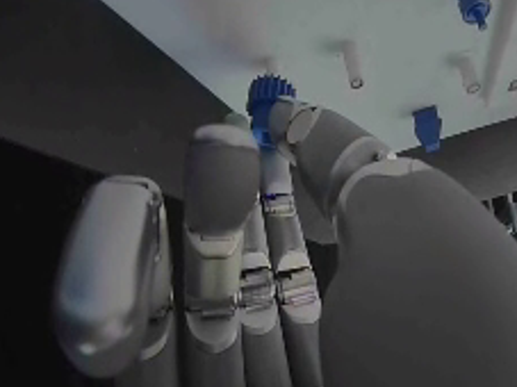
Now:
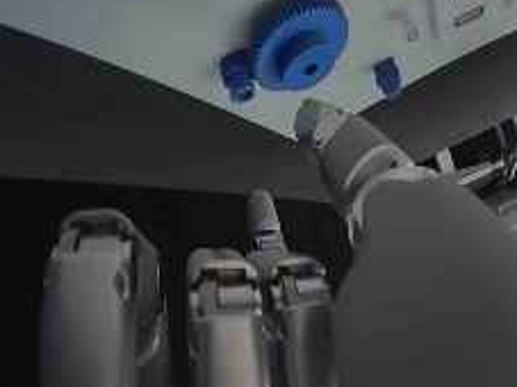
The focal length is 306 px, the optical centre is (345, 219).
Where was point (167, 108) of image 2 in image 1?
[175, 96]
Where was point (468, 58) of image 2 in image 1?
[501, 124]
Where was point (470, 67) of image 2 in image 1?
[500, 134]
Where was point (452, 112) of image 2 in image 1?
[466, 176]
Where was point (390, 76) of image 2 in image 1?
[430, 126]
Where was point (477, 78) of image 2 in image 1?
[501, 147]
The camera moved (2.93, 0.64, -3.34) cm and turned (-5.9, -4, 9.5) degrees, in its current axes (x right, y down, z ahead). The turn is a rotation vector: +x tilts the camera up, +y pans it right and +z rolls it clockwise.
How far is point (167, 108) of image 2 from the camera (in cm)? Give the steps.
In image 1: (175, 96)
Lens distortion: too large to triangulate
Estimated depth: about 18.4 cm
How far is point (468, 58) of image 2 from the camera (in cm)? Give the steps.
In image 1: (501, 124)
Lens distortion: too large to triangulate
Estimated depth: about 28.7 cm
